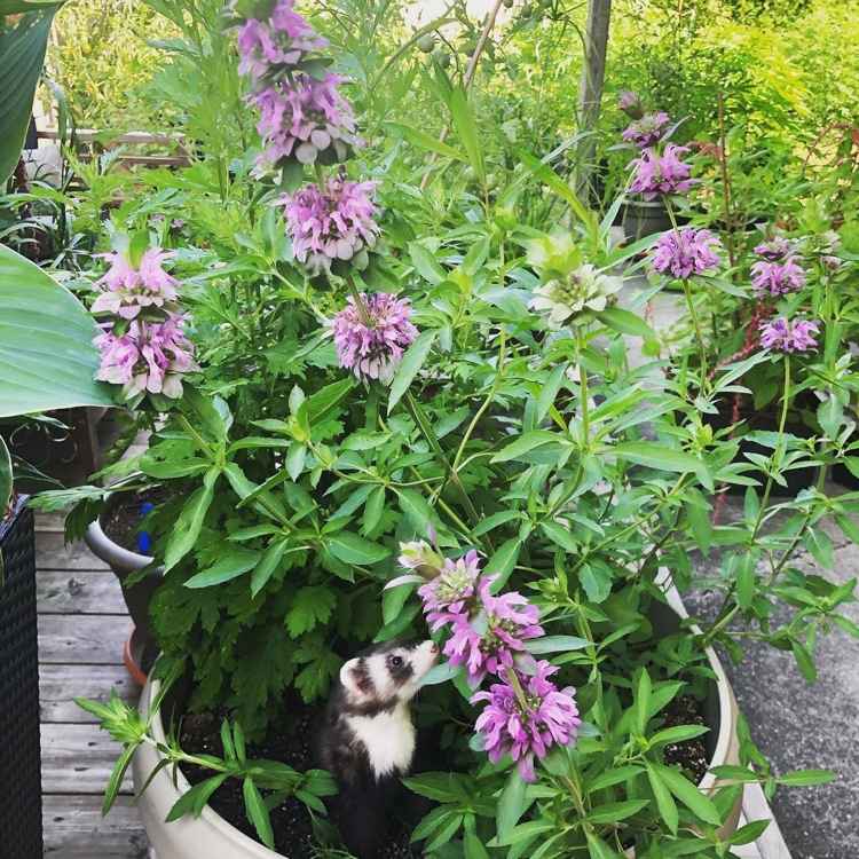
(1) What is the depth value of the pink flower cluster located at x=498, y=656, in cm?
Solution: 84.7
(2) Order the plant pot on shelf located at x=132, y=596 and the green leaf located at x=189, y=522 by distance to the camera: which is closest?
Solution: green leaf
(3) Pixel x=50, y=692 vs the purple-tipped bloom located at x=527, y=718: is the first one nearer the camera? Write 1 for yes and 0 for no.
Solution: 0
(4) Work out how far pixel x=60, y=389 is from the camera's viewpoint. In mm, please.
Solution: 910
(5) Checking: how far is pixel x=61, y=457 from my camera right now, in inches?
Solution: 87.5
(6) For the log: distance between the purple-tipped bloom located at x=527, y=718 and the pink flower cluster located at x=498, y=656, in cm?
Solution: 4.7
